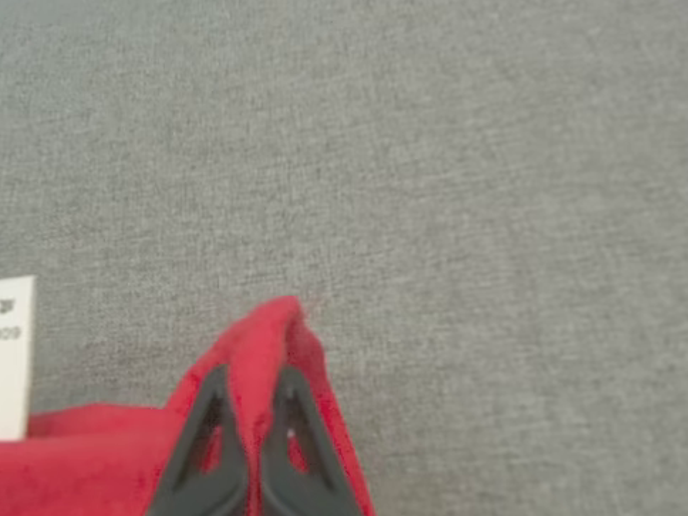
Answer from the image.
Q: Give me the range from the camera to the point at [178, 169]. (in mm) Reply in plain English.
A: Measured from the camera, the point at [178, 169] is 198 millimeters away.
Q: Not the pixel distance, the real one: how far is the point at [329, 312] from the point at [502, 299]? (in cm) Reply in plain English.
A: The point at [329, 312] and the point at [502, 299] sit about 4.1 centimeters from each other.
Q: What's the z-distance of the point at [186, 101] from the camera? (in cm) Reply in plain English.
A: Seen from the camera, the point at [186, 101] lies at a depth of 21.5 centimeters.
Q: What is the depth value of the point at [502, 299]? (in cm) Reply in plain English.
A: The camera sees the point at [502, 299] at a depth of 16.8 centimeters.
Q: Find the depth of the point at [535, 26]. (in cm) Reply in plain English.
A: The camera is separated from the point at [535, 26] by 21.9 centimeters.
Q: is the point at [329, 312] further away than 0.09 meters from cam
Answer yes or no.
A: yes
